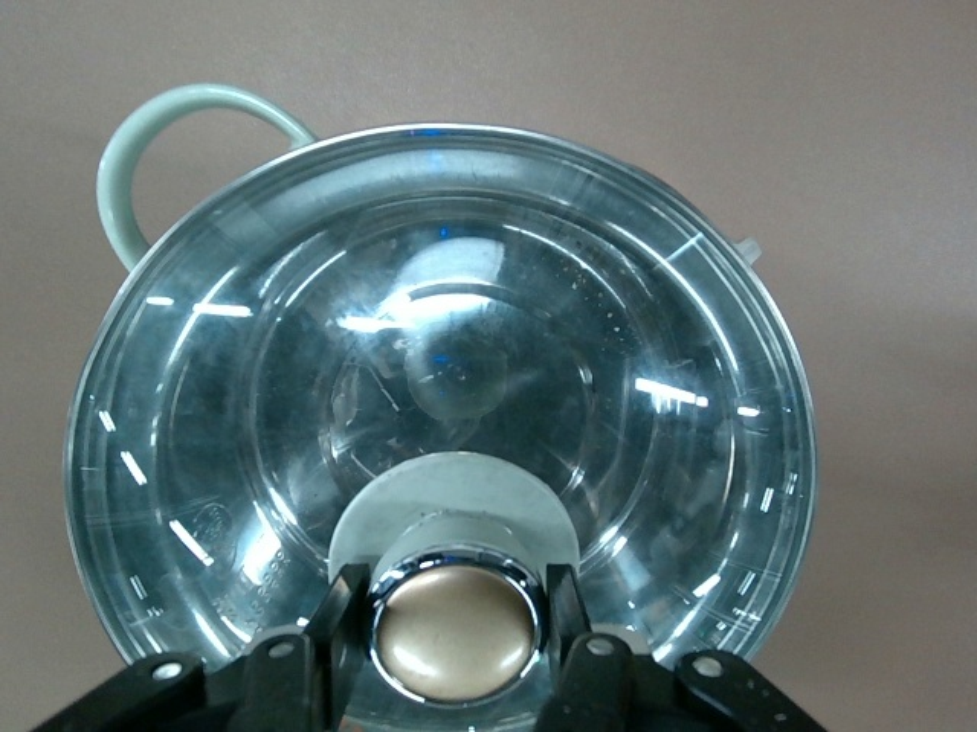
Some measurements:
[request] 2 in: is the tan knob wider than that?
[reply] Nope.
